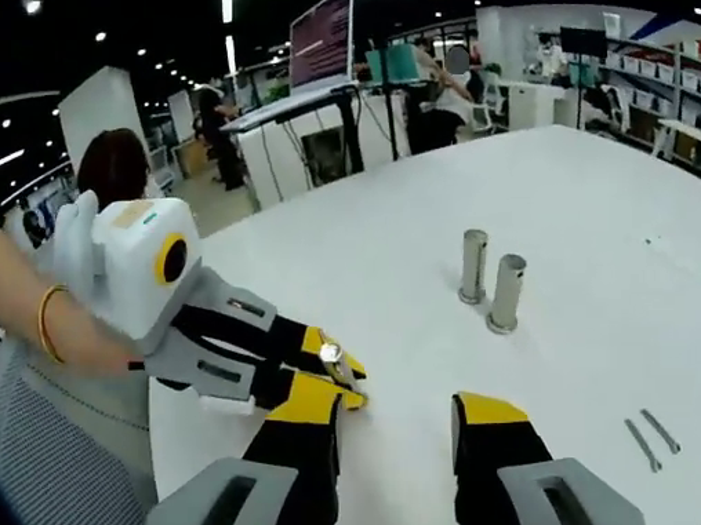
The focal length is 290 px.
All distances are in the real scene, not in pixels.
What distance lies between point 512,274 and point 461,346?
0.226 feet

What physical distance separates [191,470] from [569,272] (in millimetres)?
382

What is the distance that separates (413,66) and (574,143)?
1239 millimetres

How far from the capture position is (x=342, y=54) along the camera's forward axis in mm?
490

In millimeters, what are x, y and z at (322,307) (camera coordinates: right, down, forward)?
(-27, 43, 275)

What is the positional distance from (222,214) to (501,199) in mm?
2722

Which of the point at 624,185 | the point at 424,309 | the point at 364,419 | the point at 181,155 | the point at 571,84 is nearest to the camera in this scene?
the point at 364,419

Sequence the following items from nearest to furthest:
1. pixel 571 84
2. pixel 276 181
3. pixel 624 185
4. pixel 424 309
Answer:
pixel 424 309 → pixel 624 185 → pixel 276 181 → pixel 571 84

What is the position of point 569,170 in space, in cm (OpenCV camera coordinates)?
(41.5, -18.3, 42.7)

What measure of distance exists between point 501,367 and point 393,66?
70.51 inches

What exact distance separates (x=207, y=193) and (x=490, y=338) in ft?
12.905

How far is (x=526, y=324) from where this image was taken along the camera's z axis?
20.3cm

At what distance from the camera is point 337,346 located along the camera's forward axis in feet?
0.511

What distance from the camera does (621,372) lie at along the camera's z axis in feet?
0.446

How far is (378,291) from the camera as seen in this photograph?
0.277 meters

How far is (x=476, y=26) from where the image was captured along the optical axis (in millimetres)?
3832

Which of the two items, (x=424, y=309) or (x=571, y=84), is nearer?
(x=424, y=309)

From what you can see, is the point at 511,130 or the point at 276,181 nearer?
the point at 276,181

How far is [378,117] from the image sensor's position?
187.6 centimetres

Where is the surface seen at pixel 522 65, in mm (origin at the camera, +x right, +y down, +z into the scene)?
(2898, -3541, 3611)

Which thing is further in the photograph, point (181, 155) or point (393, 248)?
point (181, 155)

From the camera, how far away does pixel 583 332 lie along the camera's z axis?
177mm

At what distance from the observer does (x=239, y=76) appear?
13.255ft
